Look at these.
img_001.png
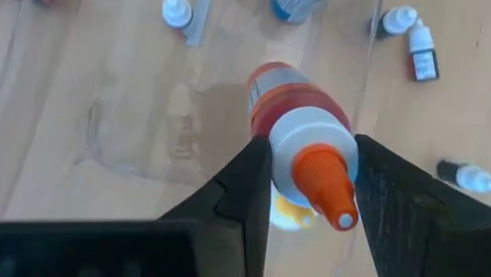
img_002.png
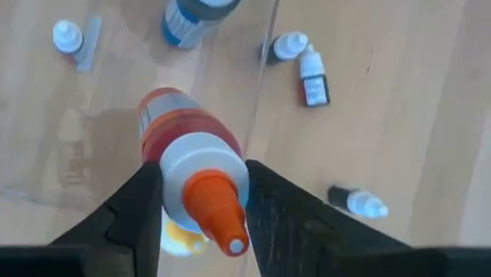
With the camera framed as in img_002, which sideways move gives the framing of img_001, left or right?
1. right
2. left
2
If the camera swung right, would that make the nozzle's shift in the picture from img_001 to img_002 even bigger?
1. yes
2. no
1
